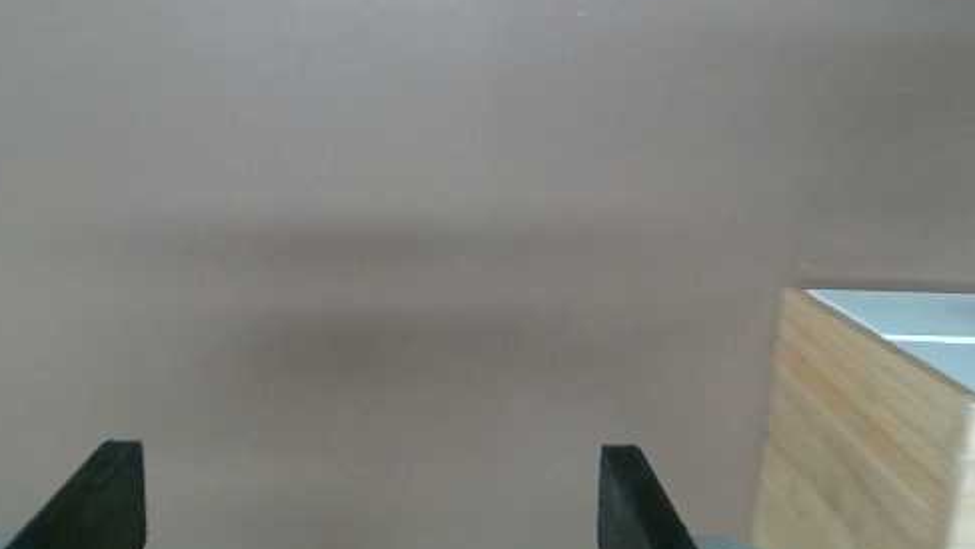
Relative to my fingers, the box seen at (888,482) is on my right.
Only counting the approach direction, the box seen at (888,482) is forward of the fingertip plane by 29 cm.
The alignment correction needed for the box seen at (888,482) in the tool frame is 29 cm right and 16 cm down.
